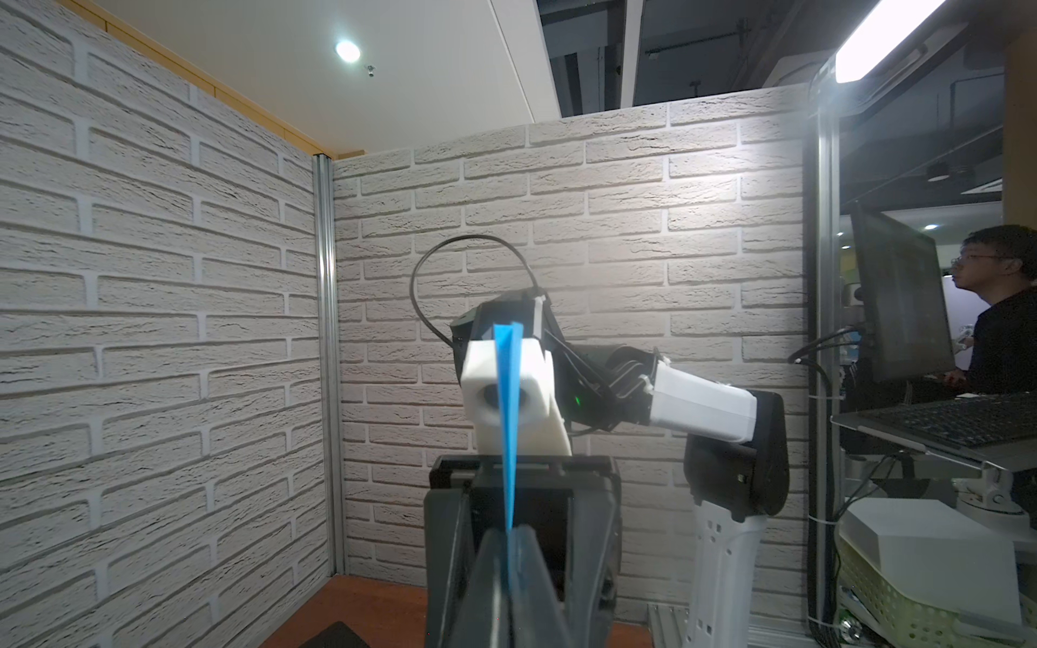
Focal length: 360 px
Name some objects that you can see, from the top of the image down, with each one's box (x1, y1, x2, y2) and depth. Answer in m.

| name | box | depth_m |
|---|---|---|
| black monitor | [851, 208, 955, 381] | 0.521 |
| light green plastic basket | [836, 535, 1037, 648] | 0.582 |

